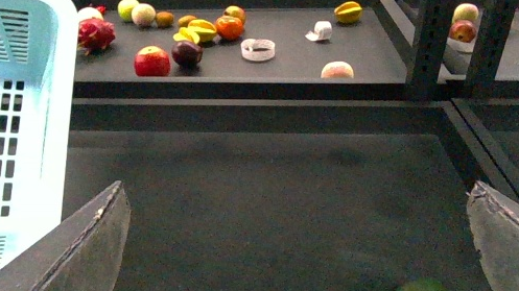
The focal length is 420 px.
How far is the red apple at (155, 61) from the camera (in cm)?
109.2
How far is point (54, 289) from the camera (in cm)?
6.9
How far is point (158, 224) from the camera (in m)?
0.676
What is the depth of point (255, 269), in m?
0.599
